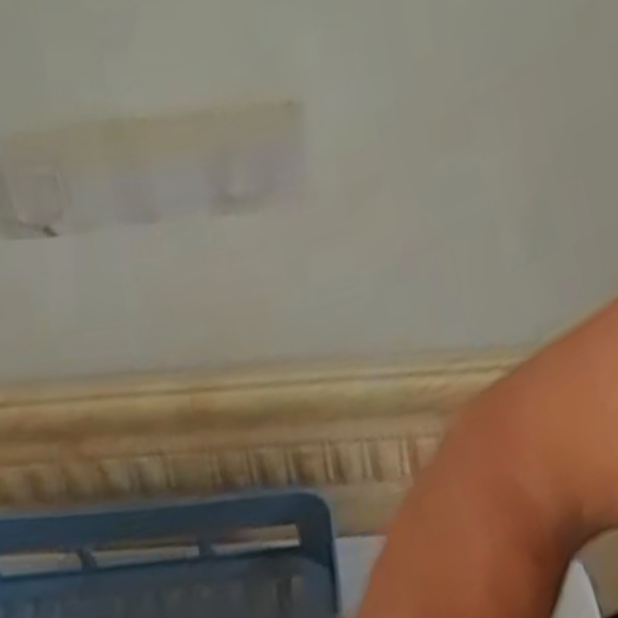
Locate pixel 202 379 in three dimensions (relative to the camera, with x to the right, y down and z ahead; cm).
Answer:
(-6.9, 4.6, 66.8)

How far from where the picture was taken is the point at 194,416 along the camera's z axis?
68.2 cm

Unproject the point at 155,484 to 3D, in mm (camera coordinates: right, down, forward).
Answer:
(-107, 122, 713)

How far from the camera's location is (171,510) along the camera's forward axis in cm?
65.8

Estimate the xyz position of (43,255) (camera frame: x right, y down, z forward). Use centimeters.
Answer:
(-16.9, -3.4, 65.6)

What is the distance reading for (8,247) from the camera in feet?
2.12

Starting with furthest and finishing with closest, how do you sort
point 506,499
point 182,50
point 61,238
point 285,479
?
point 285,479, point 61,238, point 182,50, point 506,499

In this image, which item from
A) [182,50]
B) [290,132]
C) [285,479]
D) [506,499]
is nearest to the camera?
[506,499]

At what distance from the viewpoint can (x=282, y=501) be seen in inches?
26.29

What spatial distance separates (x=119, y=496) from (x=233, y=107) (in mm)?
317

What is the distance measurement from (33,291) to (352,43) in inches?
11.44

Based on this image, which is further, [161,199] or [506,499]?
[161,199]

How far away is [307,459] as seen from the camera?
0.69 m

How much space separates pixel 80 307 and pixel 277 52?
0.910 feet

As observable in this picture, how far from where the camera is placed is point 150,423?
0.69 meters

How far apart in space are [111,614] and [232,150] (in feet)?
1.09

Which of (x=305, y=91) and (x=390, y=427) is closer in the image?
(x=305, y=91)

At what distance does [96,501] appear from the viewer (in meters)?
0.73

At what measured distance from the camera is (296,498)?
2.184 feet

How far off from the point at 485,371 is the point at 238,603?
0.22m

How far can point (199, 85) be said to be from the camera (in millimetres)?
554

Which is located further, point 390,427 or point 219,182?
point 390,427

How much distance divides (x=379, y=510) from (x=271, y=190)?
0.24m
